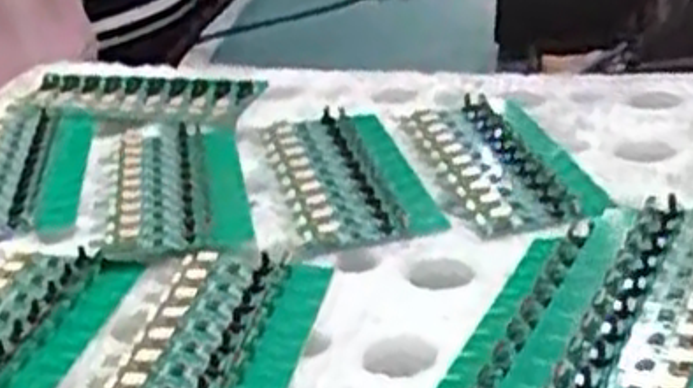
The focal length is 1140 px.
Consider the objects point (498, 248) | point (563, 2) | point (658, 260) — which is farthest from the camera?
point (563, 2)

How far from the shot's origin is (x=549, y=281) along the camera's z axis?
0.407m

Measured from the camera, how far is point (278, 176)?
542 mm

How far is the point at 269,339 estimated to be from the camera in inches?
16.36

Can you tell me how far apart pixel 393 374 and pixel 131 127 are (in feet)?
0.879

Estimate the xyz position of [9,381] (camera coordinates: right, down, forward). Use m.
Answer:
(-0.119, 0.067, 0.403)

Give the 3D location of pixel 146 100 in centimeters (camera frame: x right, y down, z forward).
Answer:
(-11.2, -5.2, 64.5)

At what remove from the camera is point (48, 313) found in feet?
1.456

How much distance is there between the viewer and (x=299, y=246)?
1.567 feet

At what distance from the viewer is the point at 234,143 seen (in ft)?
1.910

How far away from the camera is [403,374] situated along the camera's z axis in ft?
1.291

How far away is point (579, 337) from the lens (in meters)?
0.357

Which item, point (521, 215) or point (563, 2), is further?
point (563, 2)

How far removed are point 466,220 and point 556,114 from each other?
13.0 centimetres

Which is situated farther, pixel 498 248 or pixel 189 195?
pixel 189 195

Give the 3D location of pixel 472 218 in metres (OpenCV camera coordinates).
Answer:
(0.054, 0.010, 0.484)

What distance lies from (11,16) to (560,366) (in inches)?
28.80

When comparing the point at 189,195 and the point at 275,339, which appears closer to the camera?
the point at 275,339

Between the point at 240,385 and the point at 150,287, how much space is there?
3.17 inches

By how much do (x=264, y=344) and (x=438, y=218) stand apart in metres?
0.112

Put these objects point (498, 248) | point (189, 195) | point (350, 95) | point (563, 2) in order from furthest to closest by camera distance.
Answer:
point (563, 2) > point (350, 95) > point (189, 195) > point (498, 248)

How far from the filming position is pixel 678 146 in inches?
21.10
